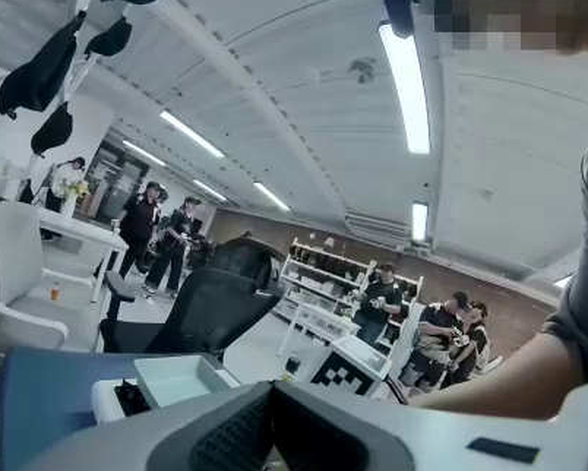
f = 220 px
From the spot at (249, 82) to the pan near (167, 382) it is 273 cm.
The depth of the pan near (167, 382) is 33 cm.
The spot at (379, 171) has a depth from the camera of 310 cm.
